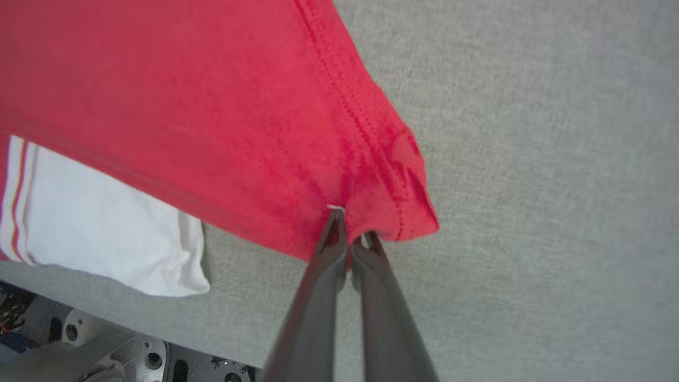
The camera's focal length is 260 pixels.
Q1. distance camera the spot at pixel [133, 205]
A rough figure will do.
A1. 136 mm.

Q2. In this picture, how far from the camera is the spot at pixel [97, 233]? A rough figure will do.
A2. 143 mm.

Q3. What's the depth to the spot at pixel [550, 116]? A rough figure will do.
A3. 122 mm.

